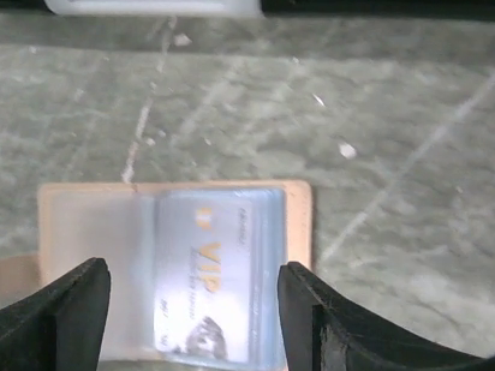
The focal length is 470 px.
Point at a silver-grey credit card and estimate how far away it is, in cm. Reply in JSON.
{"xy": [208, 232], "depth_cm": 25.4}
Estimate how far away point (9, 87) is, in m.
0.312
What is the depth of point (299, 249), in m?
0.242
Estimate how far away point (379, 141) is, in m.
0.234
